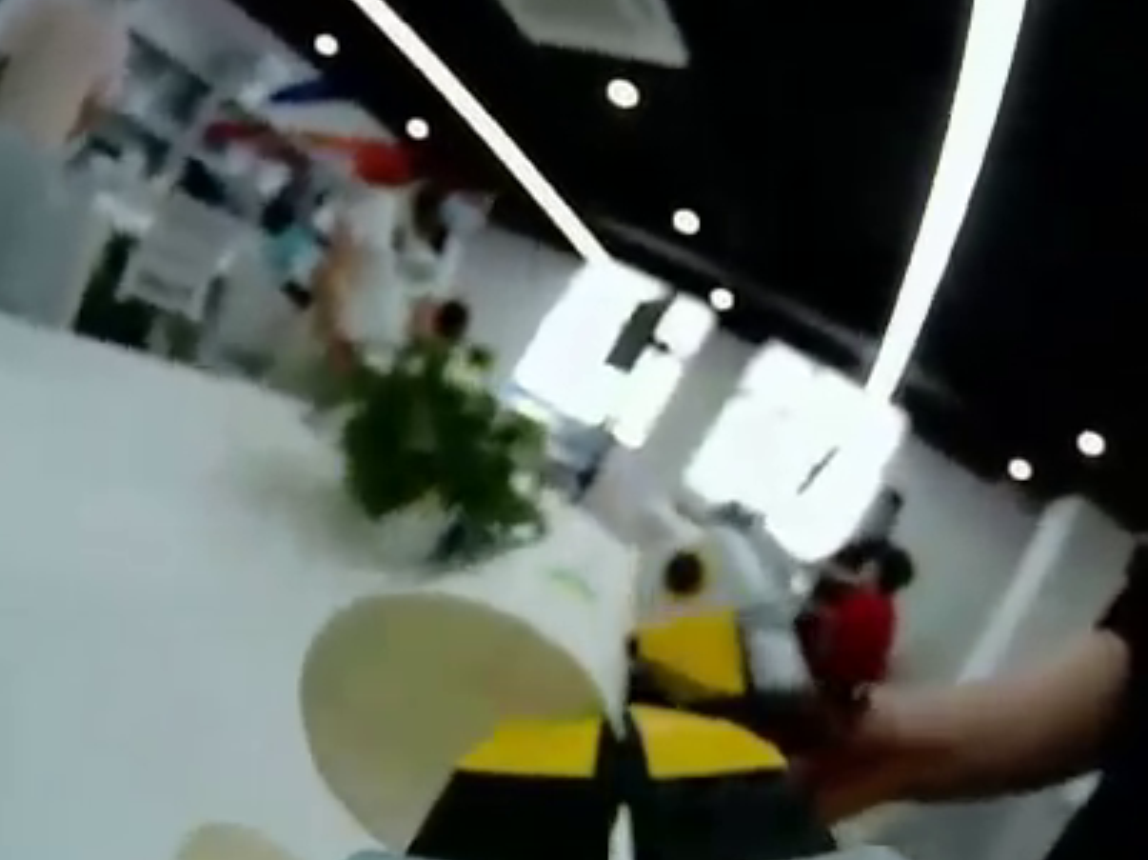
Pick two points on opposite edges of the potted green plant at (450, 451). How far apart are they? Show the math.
Physical size ≈ 30.2 cm
Endpoints: (344, 451), (544, 451)
Size in pixels = 544 − 344 = 200 px
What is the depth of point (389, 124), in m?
5.075
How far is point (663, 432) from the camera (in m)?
5.461
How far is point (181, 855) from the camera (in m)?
0.171
